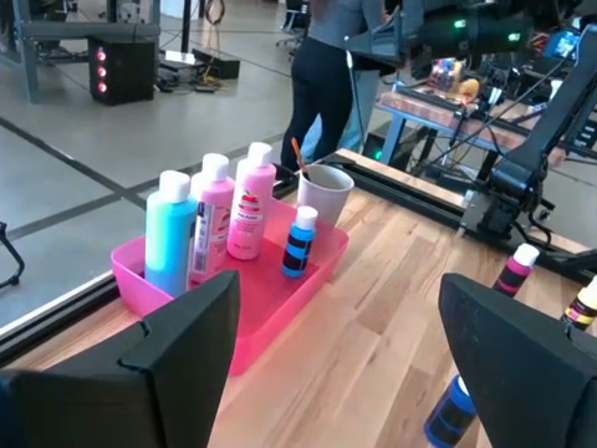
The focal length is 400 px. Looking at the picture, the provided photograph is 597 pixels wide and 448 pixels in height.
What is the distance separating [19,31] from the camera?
9.268 feet

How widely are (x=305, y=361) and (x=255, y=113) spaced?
3.668 meters

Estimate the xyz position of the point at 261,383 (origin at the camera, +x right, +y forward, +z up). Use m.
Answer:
(-0.037, 0.408, -0.162)

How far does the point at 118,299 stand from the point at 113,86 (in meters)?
3.380

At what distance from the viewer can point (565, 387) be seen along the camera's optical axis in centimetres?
6.2

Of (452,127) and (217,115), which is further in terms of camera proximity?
(217,115)

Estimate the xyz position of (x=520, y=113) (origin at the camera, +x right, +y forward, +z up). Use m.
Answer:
(0.962, 1.722, 0.477)

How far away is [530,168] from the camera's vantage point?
68.5 centimetres

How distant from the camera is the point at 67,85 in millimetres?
3506

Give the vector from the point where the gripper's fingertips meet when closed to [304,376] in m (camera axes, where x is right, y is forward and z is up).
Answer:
(-0.006, 0.316, -0.142)

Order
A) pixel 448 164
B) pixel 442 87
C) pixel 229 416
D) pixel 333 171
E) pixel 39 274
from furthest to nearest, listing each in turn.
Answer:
1. pixel 448 164
2. pixel 442 87
3. pixel 39 274
4. pixel 333 171
5. pixel 229 416

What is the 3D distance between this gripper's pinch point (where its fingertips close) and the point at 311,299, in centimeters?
42.8

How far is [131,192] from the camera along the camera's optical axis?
2.283 metres

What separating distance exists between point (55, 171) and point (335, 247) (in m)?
2.289

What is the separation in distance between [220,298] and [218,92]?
14.444ft

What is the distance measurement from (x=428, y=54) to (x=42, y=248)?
71.37 inches

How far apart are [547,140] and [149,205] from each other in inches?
25.41

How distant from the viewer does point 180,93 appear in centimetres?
392.9

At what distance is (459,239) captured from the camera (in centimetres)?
75.8

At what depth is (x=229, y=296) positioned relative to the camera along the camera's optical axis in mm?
96

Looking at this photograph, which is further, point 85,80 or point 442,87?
point 85,80

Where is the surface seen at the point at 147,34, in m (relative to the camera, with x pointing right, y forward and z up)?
(-1.291, 3.452, 1.621)

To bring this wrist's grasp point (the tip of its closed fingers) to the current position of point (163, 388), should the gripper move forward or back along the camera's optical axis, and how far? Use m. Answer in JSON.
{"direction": "back", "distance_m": 0.047}

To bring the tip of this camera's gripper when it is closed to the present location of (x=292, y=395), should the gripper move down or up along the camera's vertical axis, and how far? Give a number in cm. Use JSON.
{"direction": "down", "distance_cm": 15.2}

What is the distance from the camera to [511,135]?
5.220 feet

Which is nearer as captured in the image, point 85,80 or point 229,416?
point 229,416

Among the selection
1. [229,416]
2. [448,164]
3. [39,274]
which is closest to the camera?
[229,416]
